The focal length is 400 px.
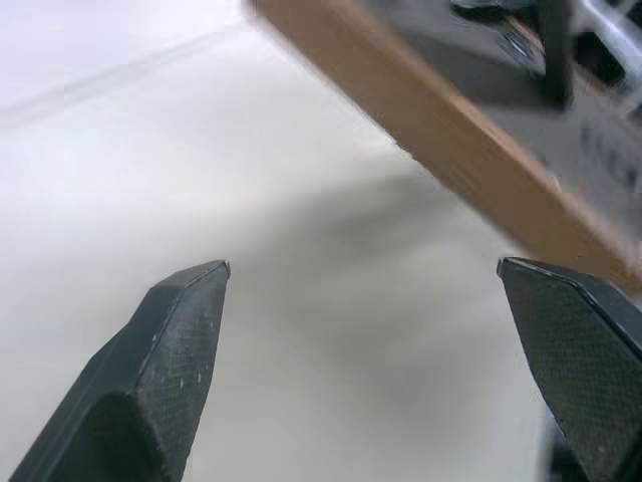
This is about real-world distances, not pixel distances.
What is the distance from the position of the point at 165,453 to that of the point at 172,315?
0.072 ft

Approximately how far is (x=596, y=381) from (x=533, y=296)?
2.3 centimetres

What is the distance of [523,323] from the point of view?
90mm

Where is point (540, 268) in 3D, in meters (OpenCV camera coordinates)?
(0.046, 0.006, 0.083)

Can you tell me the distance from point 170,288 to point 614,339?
0.077 m

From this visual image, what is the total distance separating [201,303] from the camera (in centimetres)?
8.1

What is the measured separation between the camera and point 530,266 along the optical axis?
3.42 inches

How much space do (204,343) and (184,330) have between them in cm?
1.1

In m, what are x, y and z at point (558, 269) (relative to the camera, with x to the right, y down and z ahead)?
(0.048, 0.006, 0.080)

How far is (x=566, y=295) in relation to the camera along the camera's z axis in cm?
7.4

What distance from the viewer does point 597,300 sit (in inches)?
2.67

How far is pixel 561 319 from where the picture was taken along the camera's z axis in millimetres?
76

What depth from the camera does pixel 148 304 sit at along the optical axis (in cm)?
7.2

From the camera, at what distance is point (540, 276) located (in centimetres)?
8.2

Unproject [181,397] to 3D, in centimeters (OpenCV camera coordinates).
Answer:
(-2.5, 2.7, 6.9)

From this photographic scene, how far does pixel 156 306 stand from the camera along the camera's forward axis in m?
0.070

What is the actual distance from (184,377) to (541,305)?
73 mm
